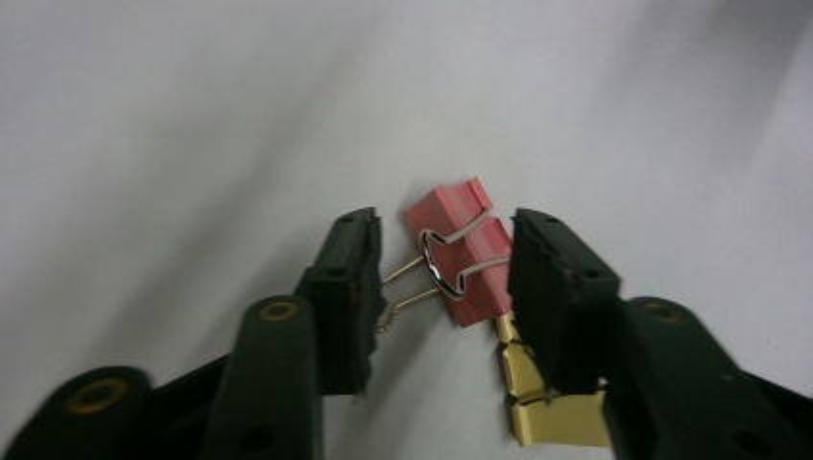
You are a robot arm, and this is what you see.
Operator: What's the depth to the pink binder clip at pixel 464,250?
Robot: About 4.8 inches.
